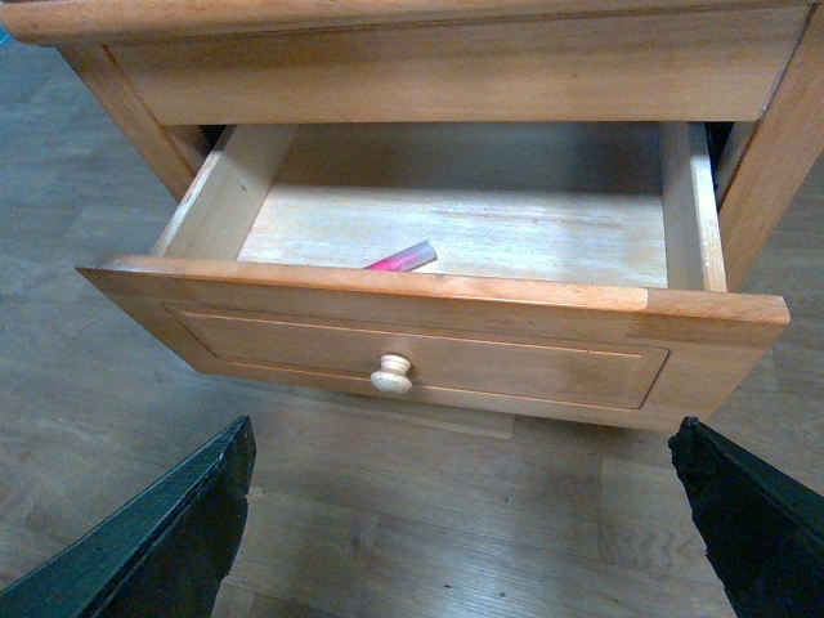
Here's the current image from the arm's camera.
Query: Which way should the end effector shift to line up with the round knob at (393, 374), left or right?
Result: Left
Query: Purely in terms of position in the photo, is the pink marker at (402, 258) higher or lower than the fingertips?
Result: Higher
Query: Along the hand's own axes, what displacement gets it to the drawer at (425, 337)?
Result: 0.001 m left / 0.081 m down / 0.160 m forward
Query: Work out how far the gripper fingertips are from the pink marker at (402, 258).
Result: About 0.291 m
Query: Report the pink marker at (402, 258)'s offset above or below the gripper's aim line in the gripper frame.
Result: 0.085 m down
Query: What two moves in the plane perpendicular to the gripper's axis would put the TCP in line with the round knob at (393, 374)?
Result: 0.020 m left / 0.108 m down
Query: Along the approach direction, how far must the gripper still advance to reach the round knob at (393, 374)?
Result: About 0.164 m
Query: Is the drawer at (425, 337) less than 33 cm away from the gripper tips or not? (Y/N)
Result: Y
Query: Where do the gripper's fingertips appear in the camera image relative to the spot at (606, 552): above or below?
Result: Above
